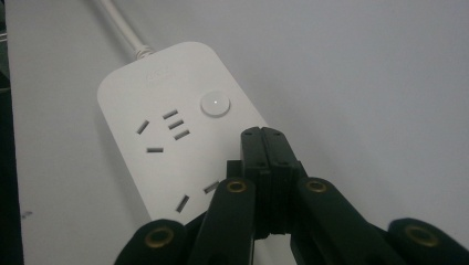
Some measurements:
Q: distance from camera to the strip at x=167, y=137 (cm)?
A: 11.4 cm.
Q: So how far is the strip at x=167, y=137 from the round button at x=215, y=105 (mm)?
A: 28 mm.
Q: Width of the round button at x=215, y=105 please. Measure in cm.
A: 1.4 cm.
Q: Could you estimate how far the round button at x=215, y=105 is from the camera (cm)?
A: 12.1 cm.
